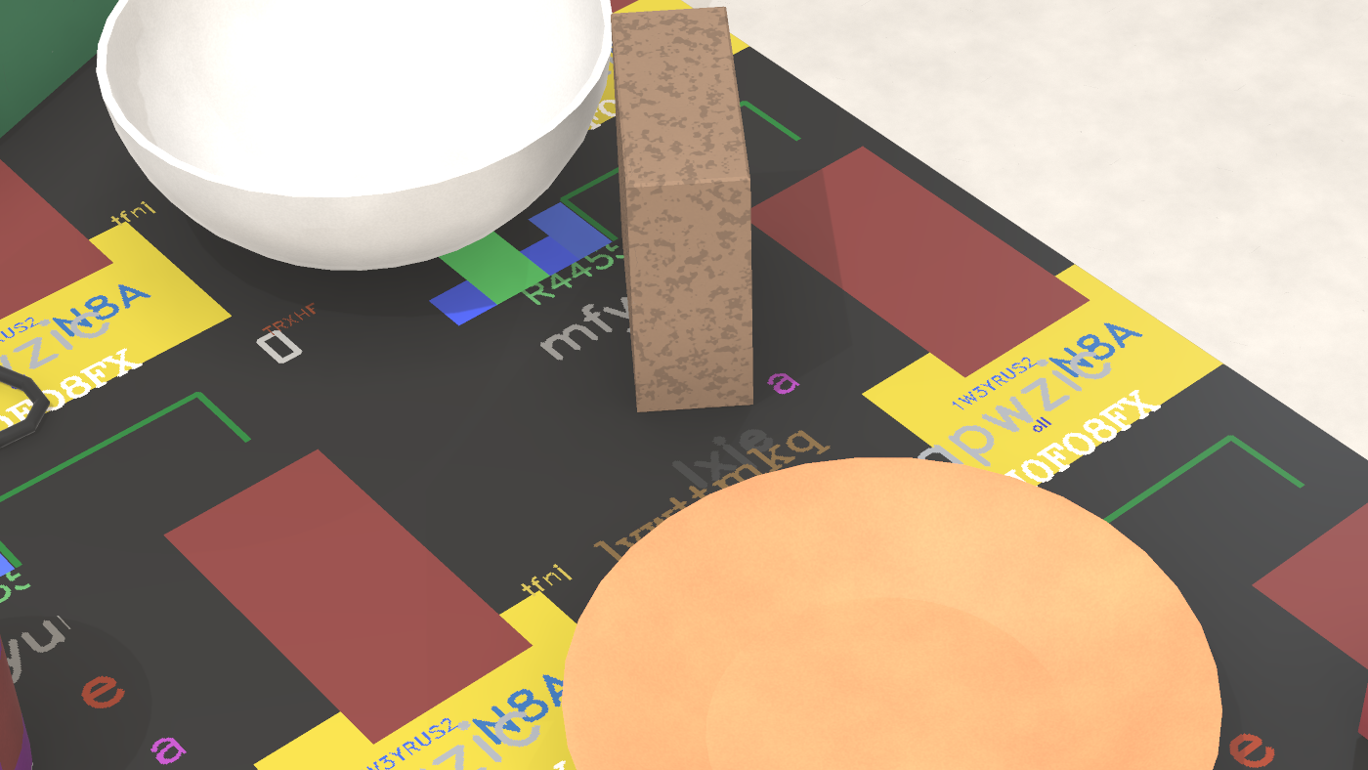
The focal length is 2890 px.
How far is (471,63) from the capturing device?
978 millimetres

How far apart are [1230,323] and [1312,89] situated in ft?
1.066

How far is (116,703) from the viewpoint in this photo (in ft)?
2.597

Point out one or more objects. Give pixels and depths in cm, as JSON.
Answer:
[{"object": "box", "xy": [684, 208], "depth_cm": 81.9}]

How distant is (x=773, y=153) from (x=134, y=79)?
0.690ft

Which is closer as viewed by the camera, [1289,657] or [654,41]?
[1289,657]

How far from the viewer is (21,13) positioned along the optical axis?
3.176 ft

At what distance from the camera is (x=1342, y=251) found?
2.346 m

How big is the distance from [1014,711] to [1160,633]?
0.044m

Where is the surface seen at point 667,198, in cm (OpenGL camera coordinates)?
(-0.5, 5.3, -81.6)

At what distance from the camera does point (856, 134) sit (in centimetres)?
97.0

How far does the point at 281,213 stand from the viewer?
86.0 centimetres

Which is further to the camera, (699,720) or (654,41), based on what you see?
(654,41)

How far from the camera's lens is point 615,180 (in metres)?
0.955

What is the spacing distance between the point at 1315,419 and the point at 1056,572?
1.452 meters

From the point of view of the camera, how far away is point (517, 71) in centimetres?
96.8

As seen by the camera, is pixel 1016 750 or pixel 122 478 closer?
pixel 1016 750

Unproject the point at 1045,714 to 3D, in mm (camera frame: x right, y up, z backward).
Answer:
(97, -88, -775)
